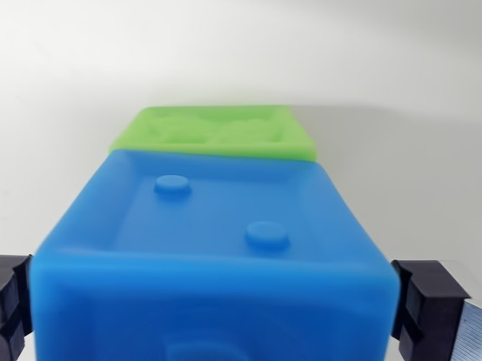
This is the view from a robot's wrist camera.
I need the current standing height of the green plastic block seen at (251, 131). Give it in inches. approx. 2.0 inches
